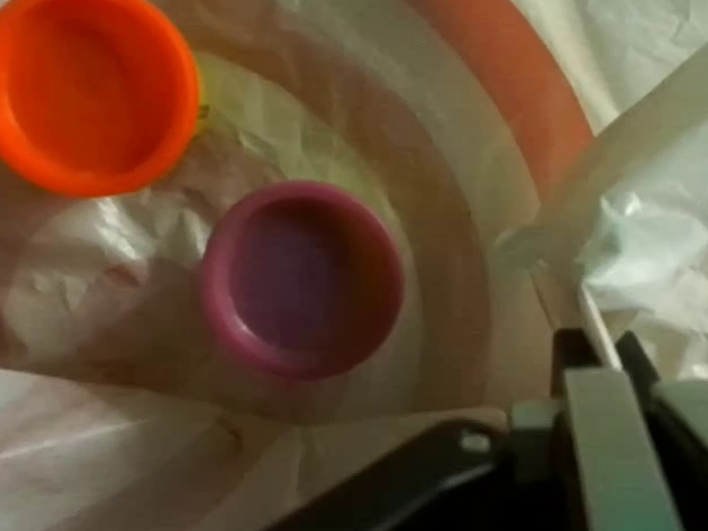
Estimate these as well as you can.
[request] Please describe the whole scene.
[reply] Two round objects with raised rims, one bright orange and one purple, sit on a crinkled, shiny sheet with curved bands of colour. Part of a black and grey gripper shows at the lower right, next to some pale, crumpled material.
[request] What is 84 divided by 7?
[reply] It's 12
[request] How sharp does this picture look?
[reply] Rather soft and a bit blurry
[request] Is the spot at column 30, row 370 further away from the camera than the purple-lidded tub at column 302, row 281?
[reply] yes
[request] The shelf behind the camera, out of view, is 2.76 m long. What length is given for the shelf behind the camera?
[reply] 2.76 m
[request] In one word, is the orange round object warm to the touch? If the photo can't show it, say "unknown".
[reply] Unknown
